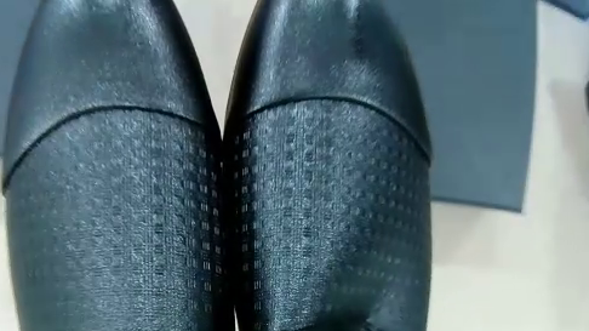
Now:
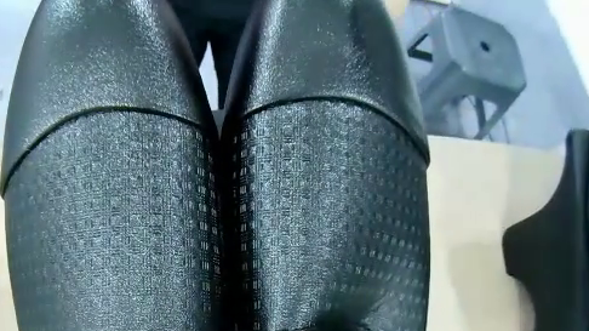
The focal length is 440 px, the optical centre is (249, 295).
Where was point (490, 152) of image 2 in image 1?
[579, 25]
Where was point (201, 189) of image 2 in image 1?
moved
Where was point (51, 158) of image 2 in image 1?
moved
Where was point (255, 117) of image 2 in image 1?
moved
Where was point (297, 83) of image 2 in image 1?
moved
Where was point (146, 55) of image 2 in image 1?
moved
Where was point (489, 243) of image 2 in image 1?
[577, 85]
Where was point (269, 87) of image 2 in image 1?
moved
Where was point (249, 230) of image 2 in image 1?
moved
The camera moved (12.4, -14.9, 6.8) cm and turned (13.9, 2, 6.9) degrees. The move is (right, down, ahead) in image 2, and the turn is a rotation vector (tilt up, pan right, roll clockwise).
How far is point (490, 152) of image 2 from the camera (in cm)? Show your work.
Same point in image 1: (579, 25)
Lens distortion: too large to triangulate
Estimated depth ~ 40.2 cm
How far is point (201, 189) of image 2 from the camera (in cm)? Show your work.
Same point in image 1: it moved, so can't triangulate
Estimated depth ~ 11.1 cm
